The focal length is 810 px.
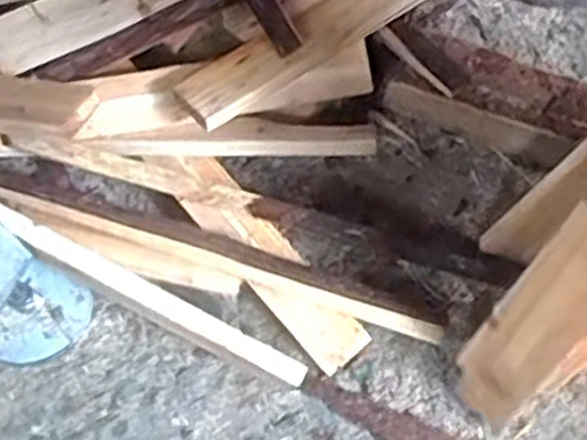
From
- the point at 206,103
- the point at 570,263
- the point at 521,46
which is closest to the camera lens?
the point at 570,263

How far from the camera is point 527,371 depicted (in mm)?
612

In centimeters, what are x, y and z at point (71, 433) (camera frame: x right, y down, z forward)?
(-19.1, 18.4, 69.5)

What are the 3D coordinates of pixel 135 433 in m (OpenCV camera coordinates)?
(-0.137, 0.185, 0.698)

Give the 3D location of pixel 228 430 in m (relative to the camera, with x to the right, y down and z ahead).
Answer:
(-0.057, 0.183, 0.702)

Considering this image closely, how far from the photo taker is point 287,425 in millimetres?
703

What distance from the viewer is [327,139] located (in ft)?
2.396

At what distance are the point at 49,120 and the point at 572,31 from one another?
55.8 centimetres

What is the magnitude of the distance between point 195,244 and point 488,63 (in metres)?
0.332

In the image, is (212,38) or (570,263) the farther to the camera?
(212,38)

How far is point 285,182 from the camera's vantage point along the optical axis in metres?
0.784

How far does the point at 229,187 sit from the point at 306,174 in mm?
112

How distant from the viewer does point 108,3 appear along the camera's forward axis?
716 mm

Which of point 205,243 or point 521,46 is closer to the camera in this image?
point 205,243

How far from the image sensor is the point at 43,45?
704 mm

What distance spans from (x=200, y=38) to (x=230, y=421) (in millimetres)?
364

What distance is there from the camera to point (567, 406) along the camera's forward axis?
0.709m

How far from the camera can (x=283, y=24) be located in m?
0.708

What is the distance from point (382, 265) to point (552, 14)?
346 mm

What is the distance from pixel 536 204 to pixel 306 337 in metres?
0.233

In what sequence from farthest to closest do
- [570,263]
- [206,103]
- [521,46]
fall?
1. [521,46]
2. [206,103]
3. [570,263]

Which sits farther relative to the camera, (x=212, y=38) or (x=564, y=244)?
(x=212, y=38)

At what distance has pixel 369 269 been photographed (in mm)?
754
